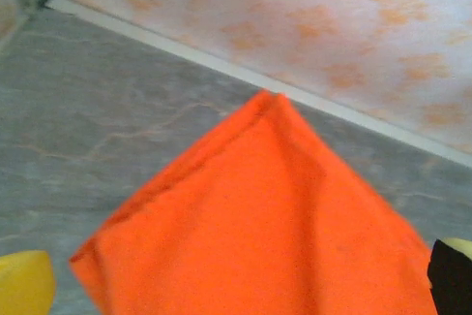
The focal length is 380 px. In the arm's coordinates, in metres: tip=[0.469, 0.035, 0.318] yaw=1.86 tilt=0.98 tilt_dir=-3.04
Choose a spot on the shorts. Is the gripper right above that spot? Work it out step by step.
Shorts: at (268, 244)
Where the gripper would land: (157, 308)
Offset right in the picture: about 0.108 m
Offset up in the picture: about 0.062 m
Picture right, in the arm's axes = (cos(yaw), sin(yaw)) = (cos(1.86), sin(1.86)) = (-0.285, 0.958)
Picture up, in the arm's axes = (-sin(yaw), cos(yaw)) = (-0.958, -0.285)
Move = offset right * picture right + offset up * picture up = 0.108 * (-0.285, 0.958) + 0.062 * (-0.958, -0.285) = (-0.090, 0.086) m
Goal = tip + move = (0.469, 0.035) + (-0.090, 0.086) = (0.379, 0.121) m
Distance to move = sqrt((-0.090)^2 + 0.086^2) = 0.124 m
Lined up (within 0.02 m)? 0.124 >= 0.02, so no
